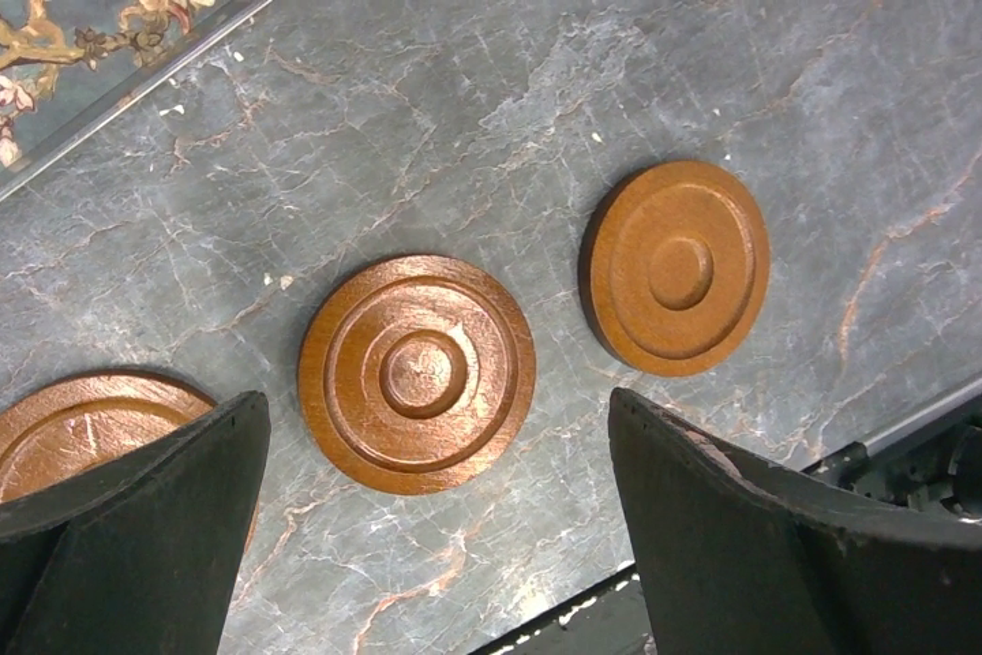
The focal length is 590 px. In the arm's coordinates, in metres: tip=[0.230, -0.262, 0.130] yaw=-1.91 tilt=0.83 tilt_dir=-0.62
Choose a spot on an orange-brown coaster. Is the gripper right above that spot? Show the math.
Orange-brown coaster: pixel (415, 369)
Where the gripper would land: (363, 350)
Gap right in the picture ≈ 0.024 m
Gap up in the picture ≈ -0.010 m
Picture right, in the arm's axes = (cos(yaw), sin(yaw)) = (cos(-1.91), sin(-1.91)) = (-0.333, -0.943)
Picture up, in the arm's axes = (-sin(yaw), cos(yaw)) = (0.943, -0.333)
Move = gap right × picture right + gap up × picture up = 0.024 × (-0.333, -0.943) + (-0.010) × (0.943, -0.333) = (-0.017, -0.019) m
Goal = tip + move = (0.230, -0.262) + (-0.017, -0.019) = (0.213, -0.281) m
Length of the move = √((-0.017)² + (-0.019)²) = 0.025 m
Lined up (within 0.02 m)? 0.025 ≥ 0.02, so no
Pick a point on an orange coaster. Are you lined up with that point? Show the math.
Orange coaster: pixel (94, 416)
Where the gripper would land: (363, 350)
Gap right in the picture ≈ -0.106 m
Gap up in the picture ≈ -0.021 m
Picture right, in the arm's axes = (cos(yaw), sin(yaw)) = (cos(-1.91), sin(-1.91)) = (-0.333, -0.943)
Picture up, in the arm's axes = (-sin(yaw), cos(yaw)) = (0.943, -0.333)
Move = gap right × picture right + gap up × picture up = -0.106 × (-0.333, -0.943) + (-0.021) × (0.943, -0.333) = (0.015, 0.107) m
Goal = tip + move = (0.230, -0.262) + (0.015, 0.107) = (0.245, -0.155) m
Length of the move = √(0.015² + 0.107²) = 0.108 m
Lined up (within 0.02 m)? 0.108 ≥ 0.02, so no
